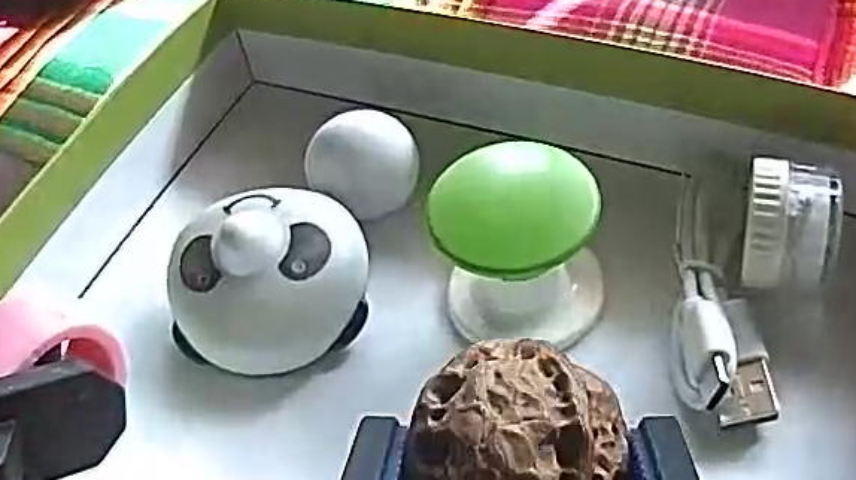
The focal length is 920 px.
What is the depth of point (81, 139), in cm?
19.8
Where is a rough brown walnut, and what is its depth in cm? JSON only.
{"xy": [518, 470], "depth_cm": 10.3}
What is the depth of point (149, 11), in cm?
29.4
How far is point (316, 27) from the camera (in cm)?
22.9
